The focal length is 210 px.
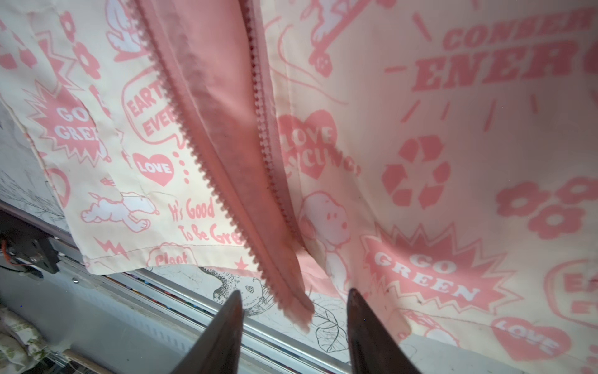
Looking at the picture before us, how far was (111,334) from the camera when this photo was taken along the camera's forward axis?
1.129 feet

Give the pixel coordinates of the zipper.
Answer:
(226, 162)

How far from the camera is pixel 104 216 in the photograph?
16.6 centimetres

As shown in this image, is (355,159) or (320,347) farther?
(320,347)

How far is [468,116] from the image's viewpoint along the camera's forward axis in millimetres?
79

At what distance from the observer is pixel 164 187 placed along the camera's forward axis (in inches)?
5.63

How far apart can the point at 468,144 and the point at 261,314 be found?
198 mm

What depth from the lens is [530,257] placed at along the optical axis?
91 mm

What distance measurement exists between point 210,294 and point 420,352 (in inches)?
7.25

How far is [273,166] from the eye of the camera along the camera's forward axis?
103 mm

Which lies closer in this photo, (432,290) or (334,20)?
(334,20)

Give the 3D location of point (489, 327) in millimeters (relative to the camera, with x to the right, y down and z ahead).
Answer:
(106, 73, 114)

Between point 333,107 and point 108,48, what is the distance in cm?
12.1

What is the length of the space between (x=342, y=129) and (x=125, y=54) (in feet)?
0.385

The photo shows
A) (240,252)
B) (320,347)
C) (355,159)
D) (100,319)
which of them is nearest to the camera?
(355,159)

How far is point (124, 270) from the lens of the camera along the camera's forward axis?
174 mm

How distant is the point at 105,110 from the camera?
0.419 feet

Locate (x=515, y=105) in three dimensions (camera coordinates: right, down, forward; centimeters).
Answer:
(7.9, -2.6, 7.4)
